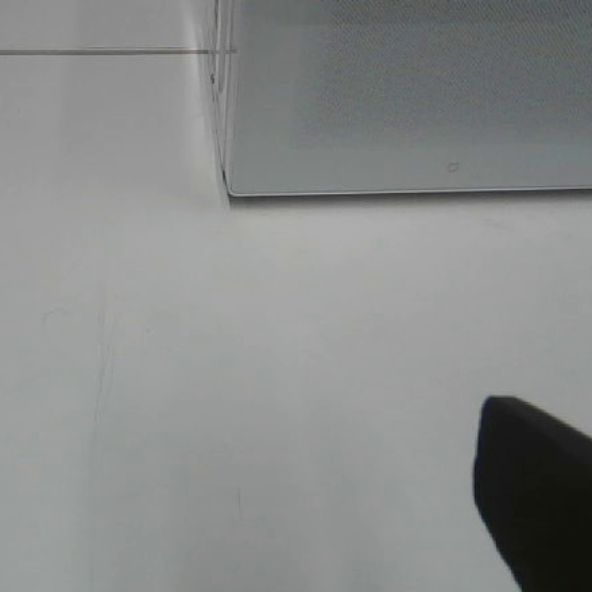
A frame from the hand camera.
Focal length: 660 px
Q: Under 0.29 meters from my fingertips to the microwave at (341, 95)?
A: nope
